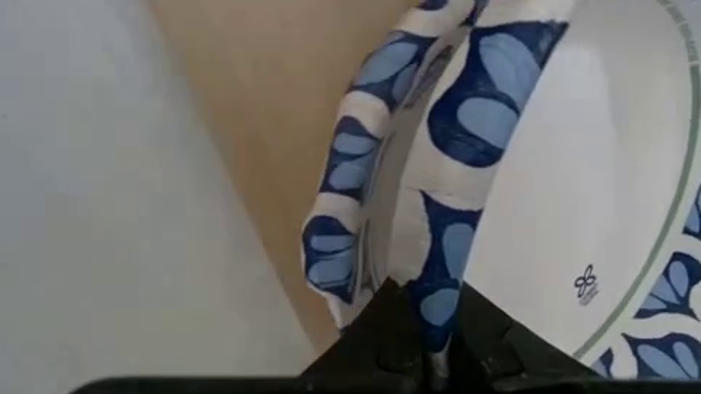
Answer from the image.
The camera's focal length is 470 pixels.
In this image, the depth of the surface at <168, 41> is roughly 263 millimeters.
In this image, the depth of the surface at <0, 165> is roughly 251 millimeters.
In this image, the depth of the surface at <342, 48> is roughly 288 millimeters.
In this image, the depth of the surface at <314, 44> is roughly 284 millimeters.
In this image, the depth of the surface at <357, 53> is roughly 291 millimeters.
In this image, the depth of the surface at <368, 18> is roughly 287 millimeters.
